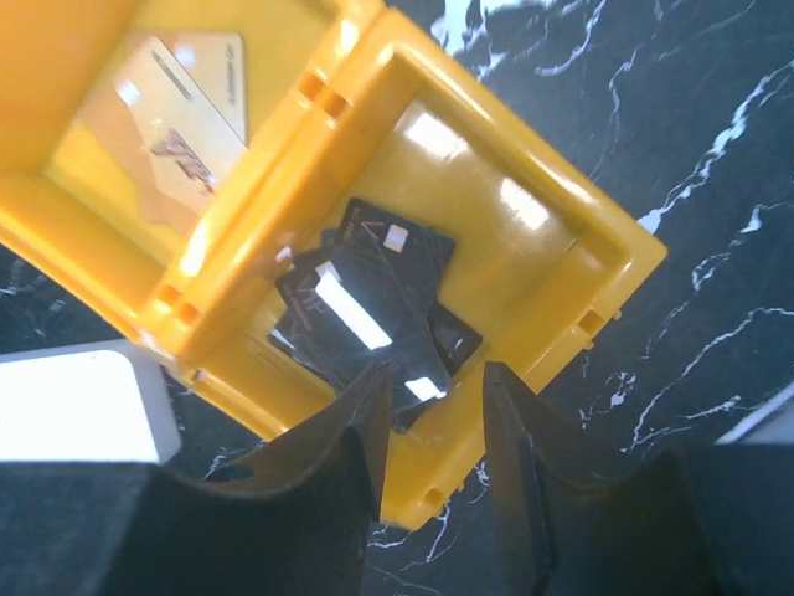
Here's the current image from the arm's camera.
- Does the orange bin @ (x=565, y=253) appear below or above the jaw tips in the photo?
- In the photo, the orange bin @ (x=565, y=253) is above the jaw tips.
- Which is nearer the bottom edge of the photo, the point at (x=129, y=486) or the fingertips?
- The point at (x=129, y=486) is closer to the bottom edge than the fingertips.
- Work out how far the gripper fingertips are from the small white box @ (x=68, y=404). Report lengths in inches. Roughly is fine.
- Distance is 9 inches.
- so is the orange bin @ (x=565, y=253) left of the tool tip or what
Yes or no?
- No.
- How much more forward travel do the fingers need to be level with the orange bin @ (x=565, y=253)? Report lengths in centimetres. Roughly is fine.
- 10 centimetres more.
